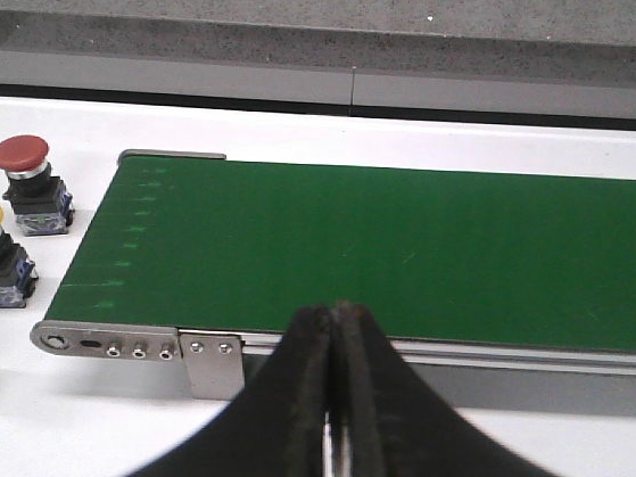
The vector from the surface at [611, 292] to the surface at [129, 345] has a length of 275 mm.
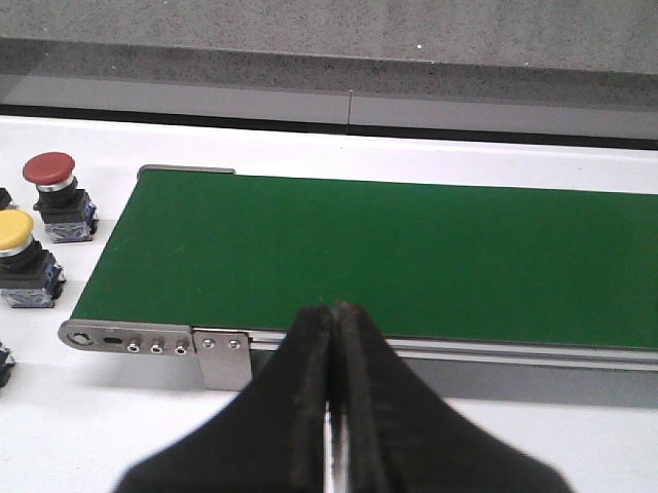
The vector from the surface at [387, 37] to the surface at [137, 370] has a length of 400 mm.
